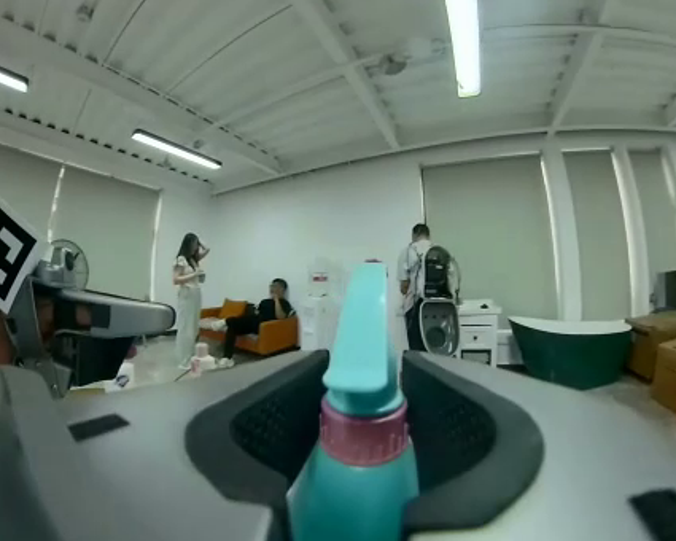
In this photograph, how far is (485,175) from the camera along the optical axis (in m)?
2.379

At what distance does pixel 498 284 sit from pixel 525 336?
0.767 meters

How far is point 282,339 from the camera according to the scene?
3153 millimetres

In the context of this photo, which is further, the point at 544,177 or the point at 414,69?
the point at 544,177

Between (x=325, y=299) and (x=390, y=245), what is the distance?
1.046 m

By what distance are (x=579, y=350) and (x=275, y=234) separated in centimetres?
396.9

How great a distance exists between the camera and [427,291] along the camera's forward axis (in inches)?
67.54

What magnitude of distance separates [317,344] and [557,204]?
3.171 m

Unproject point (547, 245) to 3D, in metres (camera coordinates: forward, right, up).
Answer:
(2.070, 2.321, 0.211)

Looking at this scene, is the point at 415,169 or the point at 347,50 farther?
the point at 415,169

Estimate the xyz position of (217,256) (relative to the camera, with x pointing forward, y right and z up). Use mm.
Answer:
(4394, -2296, 216)

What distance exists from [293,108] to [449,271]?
2240 millimetres

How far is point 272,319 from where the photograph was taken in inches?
126.30

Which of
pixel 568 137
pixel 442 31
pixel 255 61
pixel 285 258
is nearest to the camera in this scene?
pixel 442 31

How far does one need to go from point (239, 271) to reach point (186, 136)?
2.321 m

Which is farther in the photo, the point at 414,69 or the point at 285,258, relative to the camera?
the point at 285,258

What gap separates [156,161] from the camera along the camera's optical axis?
3.325 metres

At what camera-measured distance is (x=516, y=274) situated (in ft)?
7.396

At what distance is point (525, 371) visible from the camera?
1.974 meters

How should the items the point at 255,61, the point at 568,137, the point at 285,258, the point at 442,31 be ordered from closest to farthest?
the point at 442,31 → the point at 255,61 → the point at 568,137 → the point at 285,258

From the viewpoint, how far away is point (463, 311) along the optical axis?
1989 millimetres

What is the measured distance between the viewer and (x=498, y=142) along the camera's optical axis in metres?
2.229

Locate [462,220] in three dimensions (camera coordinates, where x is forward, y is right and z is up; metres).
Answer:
(2.536, 1.454, 0.570)
